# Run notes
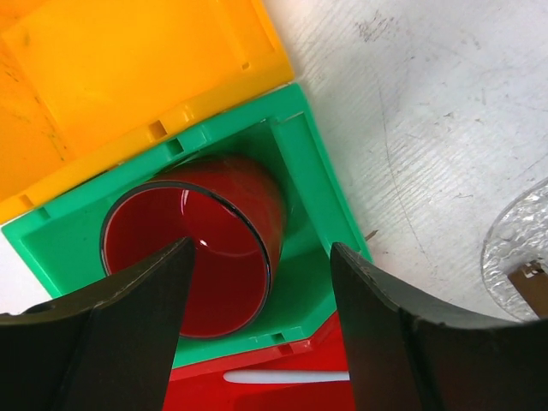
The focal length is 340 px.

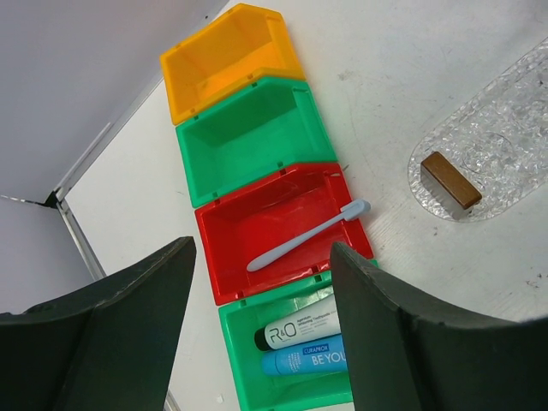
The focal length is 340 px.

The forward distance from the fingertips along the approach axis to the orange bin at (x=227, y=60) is 41.9 cm.
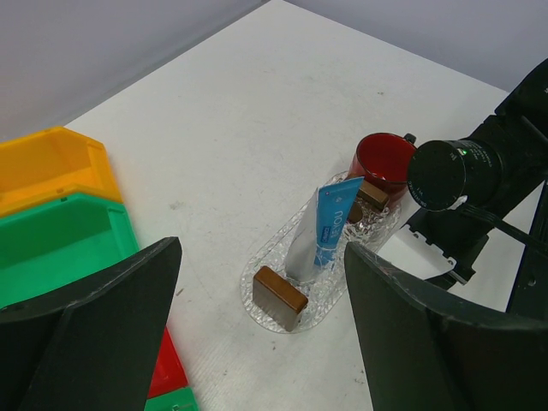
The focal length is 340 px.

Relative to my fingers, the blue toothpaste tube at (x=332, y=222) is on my right.
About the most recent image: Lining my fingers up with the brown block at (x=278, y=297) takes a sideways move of 1.0 cm right.
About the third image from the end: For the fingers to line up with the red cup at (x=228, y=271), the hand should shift 2.5 cm left.
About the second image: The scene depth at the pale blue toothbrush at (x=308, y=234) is 39.2 cm.
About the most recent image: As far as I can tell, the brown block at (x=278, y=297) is 33.3 cm from the camera.
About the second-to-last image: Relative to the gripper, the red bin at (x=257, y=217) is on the left.
